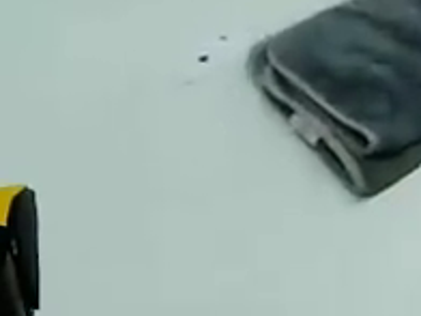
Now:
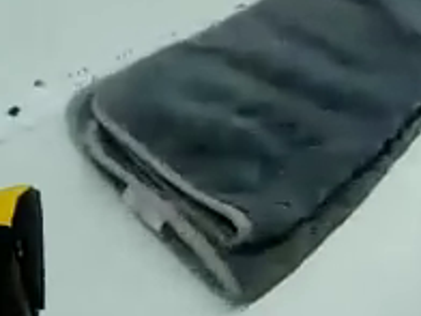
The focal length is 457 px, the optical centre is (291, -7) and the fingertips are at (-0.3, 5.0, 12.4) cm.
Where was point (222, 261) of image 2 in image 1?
[356, 165]
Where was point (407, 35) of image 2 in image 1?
out of view
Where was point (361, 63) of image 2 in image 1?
out of view
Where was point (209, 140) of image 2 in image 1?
[353, 81]
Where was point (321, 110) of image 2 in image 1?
out of view
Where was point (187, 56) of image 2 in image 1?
[341, 18]
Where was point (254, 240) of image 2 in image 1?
[380, 151]
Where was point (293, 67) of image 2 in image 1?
[420, 30]
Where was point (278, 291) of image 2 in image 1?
[392, 190]
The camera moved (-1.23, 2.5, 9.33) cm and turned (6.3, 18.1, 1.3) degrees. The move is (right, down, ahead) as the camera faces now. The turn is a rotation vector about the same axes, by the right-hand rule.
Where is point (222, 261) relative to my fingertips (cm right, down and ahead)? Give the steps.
In image 1: (356, 165)
Lens distortion: too large to triangulate
Depth ~ 16.9 cm
Right of the camera ~ -2.9 cm
Down from the camera ~ 11.4 cm
From the fingertips = (right, down, depth) - fingertips = (-2.9, 11.4, 16.9) - (-0.3, 5.0, 12.4) = (-2.6, 6.4, 4.5) cm
Between the fingers? no
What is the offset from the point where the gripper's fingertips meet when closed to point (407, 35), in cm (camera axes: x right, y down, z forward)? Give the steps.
In image 1: out of view, so can't triangulate
Depth ~ 34.1 cm
Right of the camera ~ 8.9 cm
Down from the camera ~ 3.2 cm
From the fingertips = (right, down, depth) - fingertips = (8.9, 3.2, 34.1) - (-0.3, 5.0, 12.4) = (9.2, -1.8, 21.7) cm
Between the fingers? no
